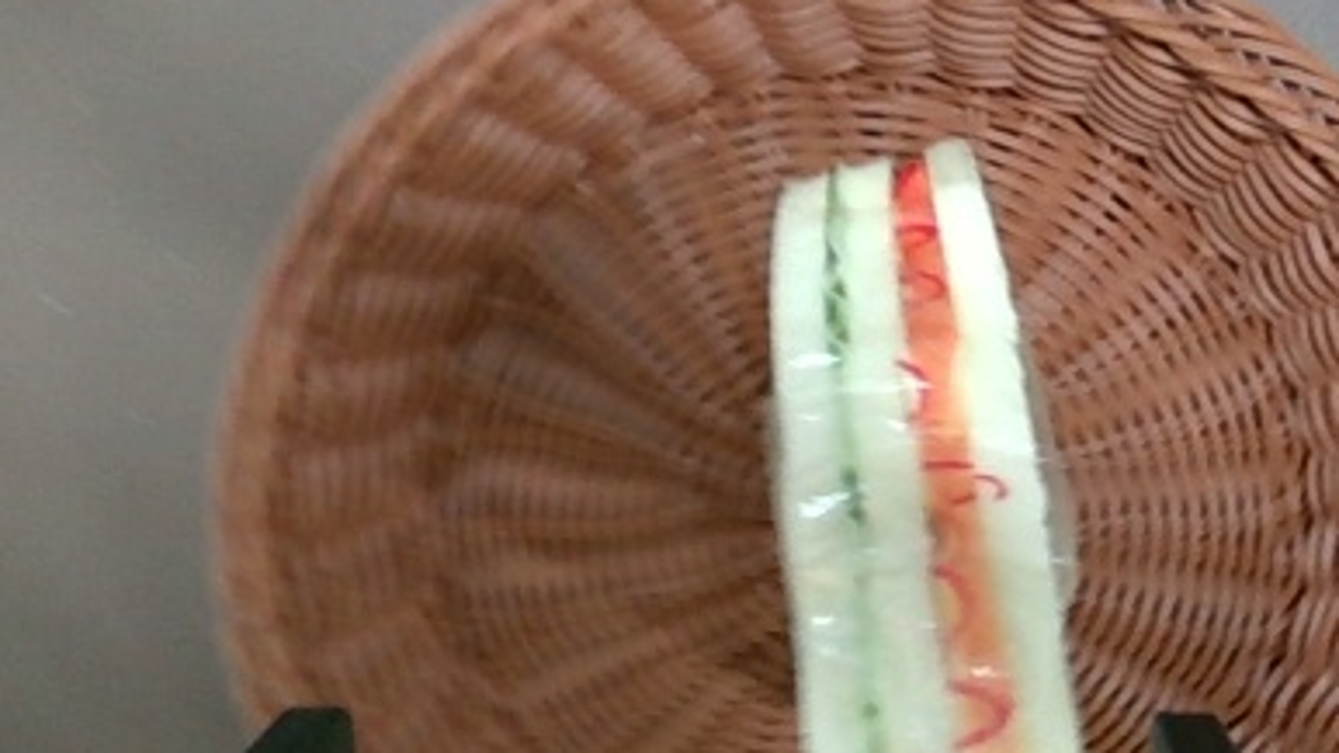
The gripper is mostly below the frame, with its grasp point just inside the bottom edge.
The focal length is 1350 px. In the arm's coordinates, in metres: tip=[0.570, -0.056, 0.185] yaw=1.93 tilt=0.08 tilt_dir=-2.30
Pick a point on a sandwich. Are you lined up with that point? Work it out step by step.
Sandwich: at (927, 525)
Going straight down, the gripper lands at: (813, 538)
Gap right in the picture ≈ 0.022 m
Gap up in the picture ≈ 0.004 m
Picture right, in the arm's axes = (cos(yaw), sin(yaw)) = (cos(1.93), sin(1.93)) = (-0.352, 0.936)
Picture up, in the arm's axes = (-sin(yaw), cos(yaw)) = (-0.936, -0.352)
Move = gap right × picture right + gap up × picture up = 0.022 × (-0.352, 0.936) + 0.004 × (-0.936, -0.352) = (-0.011, 0.019) m
Target = tip + move = (0.570, -0.056) + (-0.011, 0.019) = (0.559, -0.037) m
Distance to move = √((-0.011)² + 0.019²) = 0.022 m
Lined up (within 0.02 m)? 0.022 ≥ 0.02, so no
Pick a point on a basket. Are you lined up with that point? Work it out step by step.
Basket: at (473, 459)
Going straight down, the gripper lands at: (813, 538)
Gap right in the picture ≈ -0.093 m
Gap up in the picture ≈ -0.003 m
Picture right, in the arm's axes = (cos(yaw), sin(yaw)) = (cos(1.93), sin(1.93)) = (-0.352, 0.936)
Picture up, in the arm's axes = (-sin(yaw), cos(yaw)) = (-0.936, -0.352)
Move = gap right × picture right + gap up × picture up = -0.093 × (-0.352, 0.936) + (-0.003) × (-0.936, -0.352) = (0.036, -0.086) m
Target = tip + move = (0.570, -0.056) + (0.036, -0.086) = (0.606, -0.142) m
Distance to move = √(0.036² + (-0.086)²) = 0.093 m
Lined up (within 0.02 m)? 0.093 ≥ 0.02, so no
